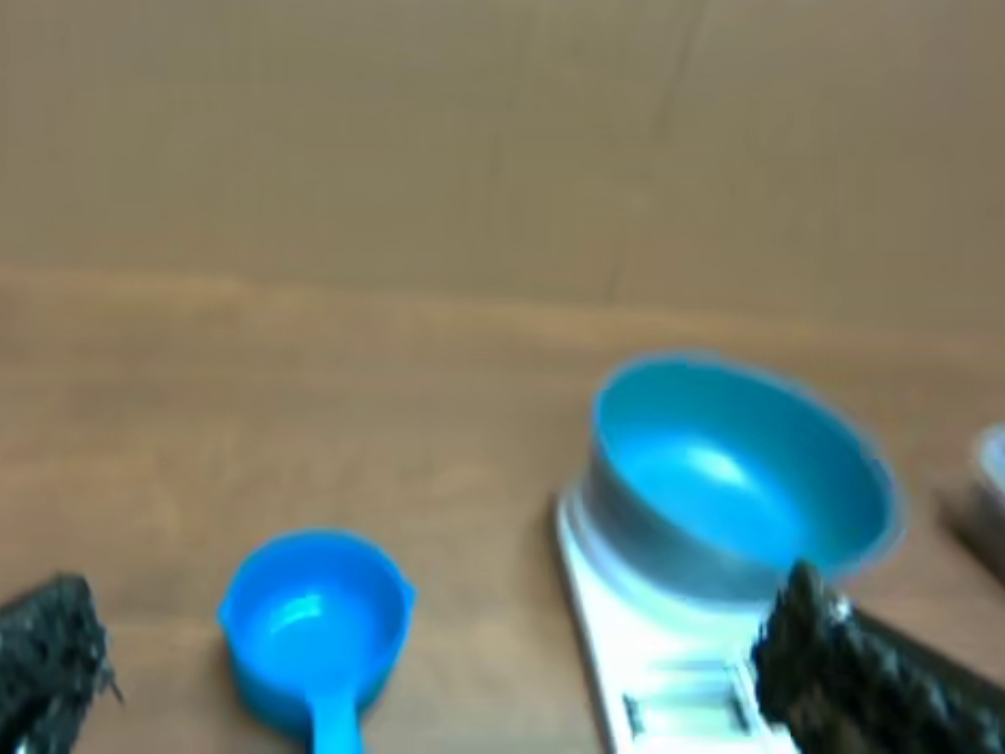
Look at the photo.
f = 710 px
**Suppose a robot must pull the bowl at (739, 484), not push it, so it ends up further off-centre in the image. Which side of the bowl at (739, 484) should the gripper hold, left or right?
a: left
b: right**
b

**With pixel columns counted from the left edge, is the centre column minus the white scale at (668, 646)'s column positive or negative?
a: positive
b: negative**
b

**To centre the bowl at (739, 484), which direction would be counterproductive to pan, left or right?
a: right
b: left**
b

